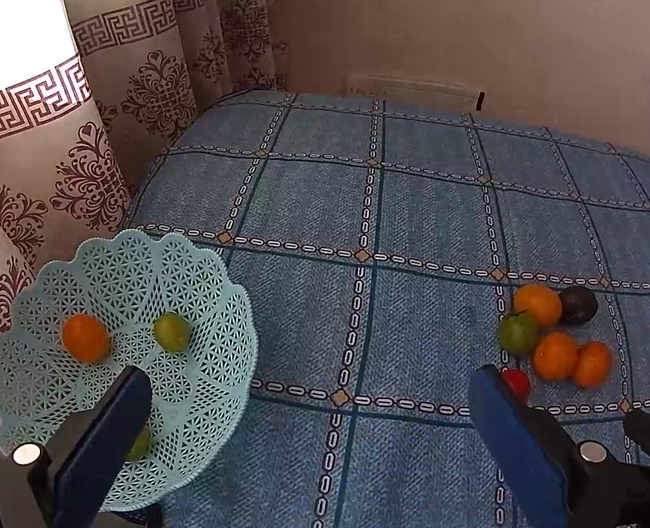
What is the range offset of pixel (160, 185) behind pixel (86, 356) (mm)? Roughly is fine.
About 142 mm
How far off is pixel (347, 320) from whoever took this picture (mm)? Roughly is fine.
About 312 mm
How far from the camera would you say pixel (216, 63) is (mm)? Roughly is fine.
About 576 mm
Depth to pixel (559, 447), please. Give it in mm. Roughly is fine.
About 70 mm
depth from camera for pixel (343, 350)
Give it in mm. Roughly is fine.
About 296 mm
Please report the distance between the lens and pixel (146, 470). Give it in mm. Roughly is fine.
About 219 mm
